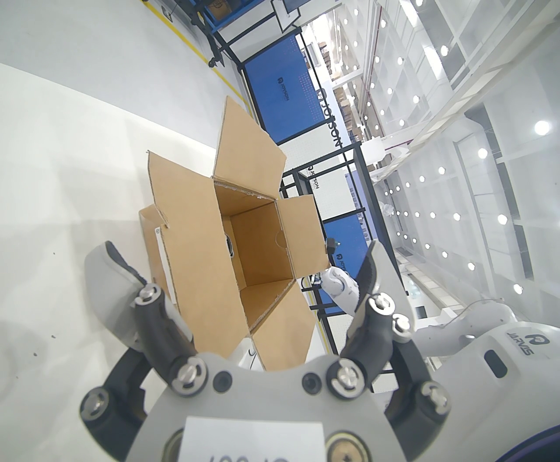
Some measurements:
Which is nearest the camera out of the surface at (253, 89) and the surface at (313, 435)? The surface at (313, 435).
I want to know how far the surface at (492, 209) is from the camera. ~150.8 in.
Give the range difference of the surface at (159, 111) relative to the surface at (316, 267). ~32.6 in.
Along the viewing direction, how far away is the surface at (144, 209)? ~13.3 in.
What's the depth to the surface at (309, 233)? ~23.6 in.
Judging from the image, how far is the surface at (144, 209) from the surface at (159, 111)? ~57.3 in.
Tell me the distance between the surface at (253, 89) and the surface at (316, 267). ~140.7 in.
